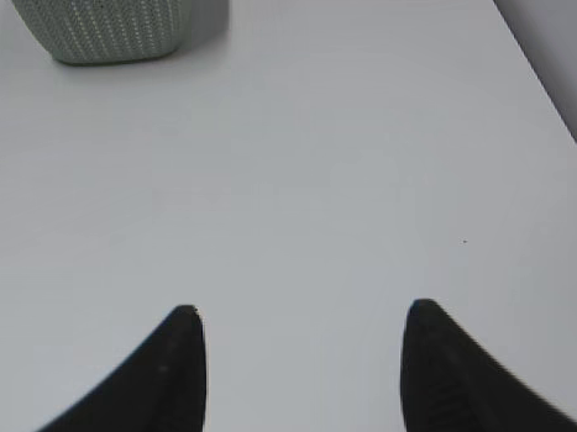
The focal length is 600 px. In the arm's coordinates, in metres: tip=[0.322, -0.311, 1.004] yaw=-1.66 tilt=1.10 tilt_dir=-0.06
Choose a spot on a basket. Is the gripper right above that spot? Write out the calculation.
Basket: at (100, 6)
Where the gripper would land: below the image
Error right in the image ≈ -0.160 m
Error up in the image ≈ 0.375 m
Image right, in the arm's axes = (cos(yaw), sin(yaw)) = (cos(-1.66), sin(-1.66)) = (-0.089, -0.996)
Image up, in the arm's axes = (-sin(yaw), cos(yaw)) = (0.996, -0.089)
Move = error right · image right + error up · image up = -0.160 · (-0.089, -0.996) + 0.375 · (0.996, -0.089) = (0.388, 0.126) m
Target = tip + move = (0.322, -0.311) + (0.388, 0.126) = (0.710, -0.185) m
Length of the move = √(0.388² + 0.126²) = 0.408 m
Lined up (within 0.02 m)? 0.408 ≥ 0.02, so no
